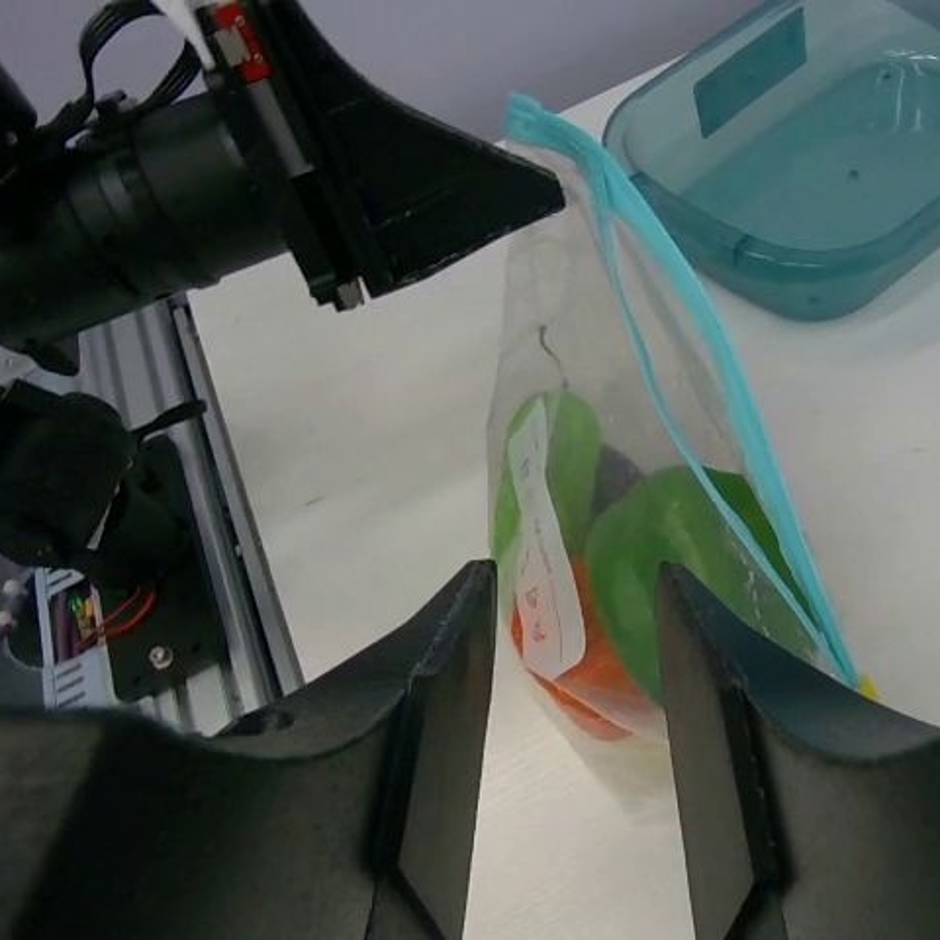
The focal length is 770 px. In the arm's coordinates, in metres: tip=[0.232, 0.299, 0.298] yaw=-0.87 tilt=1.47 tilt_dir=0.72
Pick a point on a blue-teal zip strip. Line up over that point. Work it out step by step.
Blue-teal zip strip: pixel (539, 128)
Spot straight below the gripper: (675, 834)
Gap right in the image ≈ -0.019 m
Gap up in the image ≈ 0.201 m
Image right, in the arm's axes = (cos(yaw), sin(yaw)) = (cos(-0.87), sin(-0.87)) = (0.645, -0.764)
Image up, in the arm's axes = (-sin(yaw), cos(yaw)) = (0.764, 0.645)
Move = gap right × image right + gap up × image up = -0.019 × (0.645, -0.764) + 0.201 × (0.764, 0.645) = (0.141, 0.144) m
Target = tip + move = (0.232, 0.299) + (0.141, 0.144) = (0.373, 0.443) m
Length of the move = √(0.141² + 0.144²) = 0.202 m
Already lined up (within 0.02 m)? 0.202 ≥ 0.02, so no
